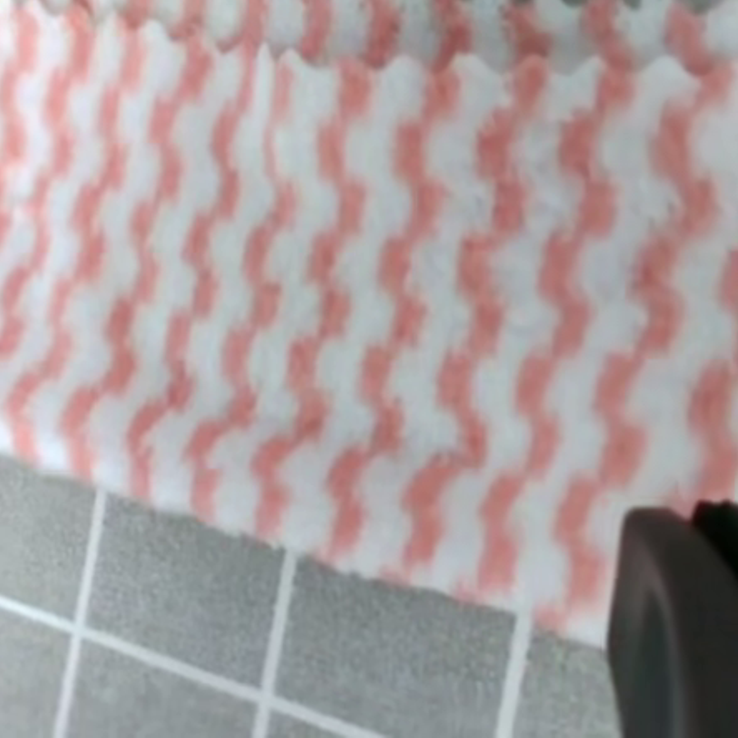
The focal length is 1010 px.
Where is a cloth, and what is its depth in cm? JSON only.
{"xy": [399, 318], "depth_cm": 20.0}
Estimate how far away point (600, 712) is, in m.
0.18
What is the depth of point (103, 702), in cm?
23.2
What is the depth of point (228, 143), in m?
0.22
